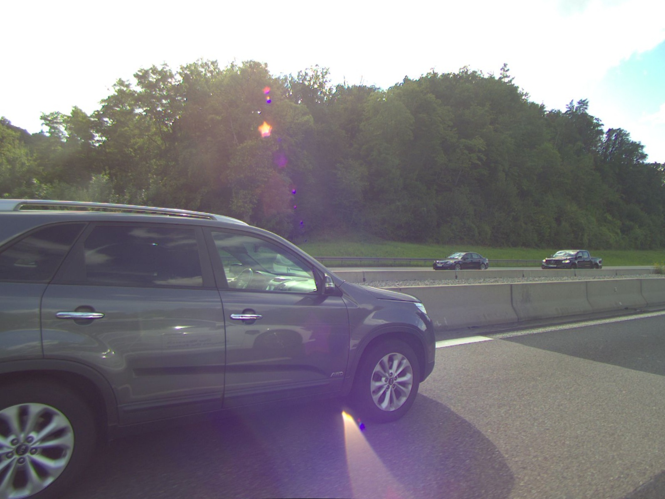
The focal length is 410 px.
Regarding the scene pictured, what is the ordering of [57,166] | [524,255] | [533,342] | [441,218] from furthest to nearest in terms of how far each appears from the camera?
[441,218] → [524,255] → [57,166] → [533,342]

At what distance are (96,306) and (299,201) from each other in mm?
52916

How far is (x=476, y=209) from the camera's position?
7313 centimetres

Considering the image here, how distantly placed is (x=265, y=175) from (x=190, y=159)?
865 centimetres

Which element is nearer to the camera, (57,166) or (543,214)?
(57,166)

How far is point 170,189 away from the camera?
142ft

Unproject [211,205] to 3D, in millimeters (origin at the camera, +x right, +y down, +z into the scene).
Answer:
(-13473, -4676, 44707)

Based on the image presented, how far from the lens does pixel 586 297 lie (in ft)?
38.9

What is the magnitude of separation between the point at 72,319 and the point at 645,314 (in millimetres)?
12798

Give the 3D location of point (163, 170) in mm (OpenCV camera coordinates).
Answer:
(-20072, -8962, 47502)

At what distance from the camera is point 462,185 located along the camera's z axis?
7220 cm

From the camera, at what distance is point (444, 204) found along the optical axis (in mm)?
67489

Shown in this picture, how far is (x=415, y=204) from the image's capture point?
5883 centimetres

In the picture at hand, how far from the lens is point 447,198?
222 feet

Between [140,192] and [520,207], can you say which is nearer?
[140,192]

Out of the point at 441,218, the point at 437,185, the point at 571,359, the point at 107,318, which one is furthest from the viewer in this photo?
the point at 437,185

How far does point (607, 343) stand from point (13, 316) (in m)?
8.19

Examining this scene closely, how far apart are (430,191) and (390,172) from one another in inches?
350

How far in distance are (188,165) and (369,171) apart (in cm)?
3233

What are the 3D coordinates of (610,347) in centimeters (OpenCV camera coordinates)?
(449, 152, 688)

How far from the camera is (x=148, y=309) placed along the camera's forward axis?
2.49 m

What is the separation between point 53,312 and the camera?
2241 millimetres

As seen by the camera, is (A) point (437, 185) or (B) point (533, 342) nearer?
(B) point (533, 342)
